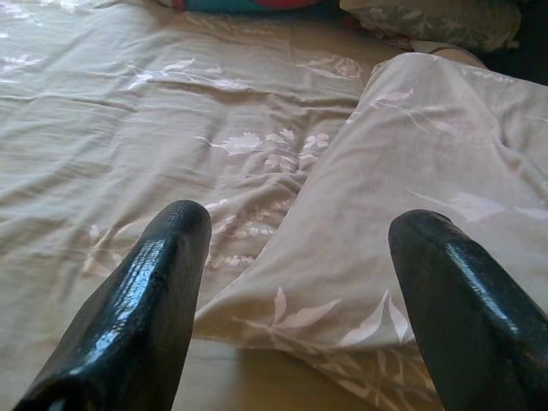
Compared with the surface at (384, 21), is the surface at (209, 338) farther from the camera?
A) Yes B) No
B)

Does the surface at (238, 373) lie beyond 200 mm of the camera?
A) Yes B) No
A)

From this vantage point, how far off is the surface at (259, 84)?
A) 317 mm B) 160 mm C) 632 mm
C)

